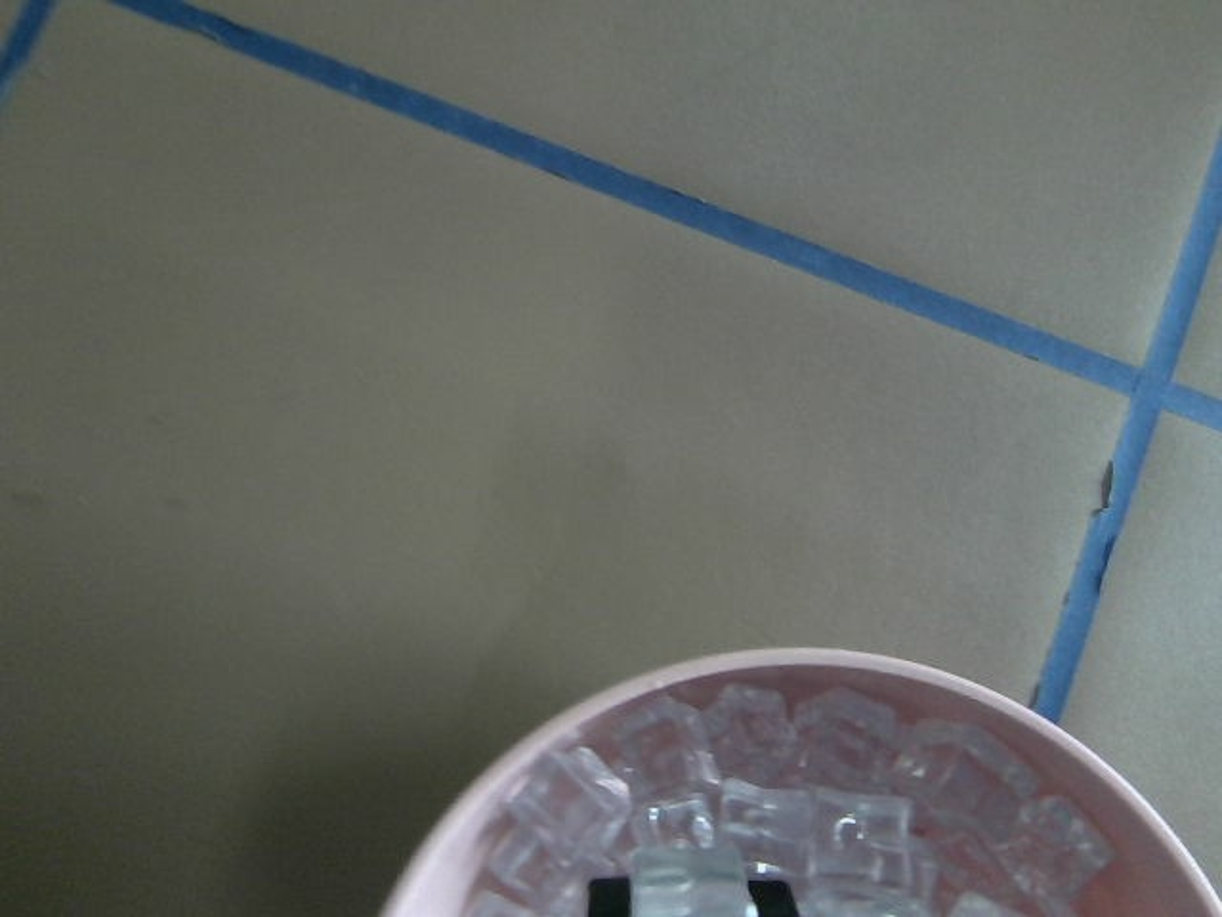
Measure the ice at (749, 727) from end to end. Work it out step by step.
True size: about 2.7 cm
Edge pixels: (737, 684), (766, 783)
Size in pixels = sqrt((766 - 737)^2 + (783 - 684)^2) = 103 px
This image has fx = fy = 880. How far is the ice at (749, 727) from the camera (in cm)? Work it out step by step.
Depth = focal length * true size / size in pixels = 880 * 2.7 / 103 = 23.1 cm
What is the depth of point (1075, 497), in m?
0.29
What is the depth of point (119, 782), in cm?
28.5
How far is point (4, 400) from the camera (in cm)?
29.6
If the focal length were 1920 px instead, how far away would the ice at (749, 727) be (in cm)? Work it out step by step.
Depth = focal length * true size / size in pixels = 1920 * 2.7 / 103 = 50.3 cm
